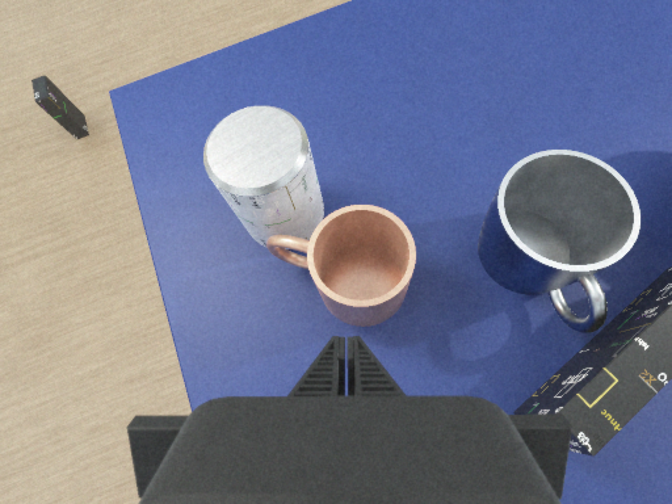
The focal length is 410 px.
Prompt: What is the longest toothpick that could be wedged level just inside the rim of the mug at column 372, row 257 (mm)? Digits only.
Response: 67

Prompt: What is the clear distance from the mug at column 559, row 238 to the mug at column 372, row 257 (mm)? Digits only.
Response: 59

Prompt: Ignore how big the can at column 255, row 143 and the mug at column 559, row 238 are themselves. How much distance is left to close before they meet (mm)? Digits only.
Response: 132

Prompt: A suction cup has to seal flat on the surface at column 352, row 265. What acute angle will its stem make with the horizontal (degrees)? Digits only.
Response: 90

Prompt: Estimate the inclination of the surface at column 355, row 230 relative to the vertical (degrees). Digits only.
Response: 0

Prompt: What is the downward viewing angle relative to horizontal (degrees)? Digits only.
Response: 69

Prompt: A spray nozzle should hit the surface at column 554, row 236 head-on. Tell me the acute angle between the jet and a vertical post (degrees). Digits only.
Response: 1

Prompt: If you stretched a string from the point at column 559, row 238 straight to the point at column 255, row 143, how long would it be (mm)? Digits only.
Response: 264

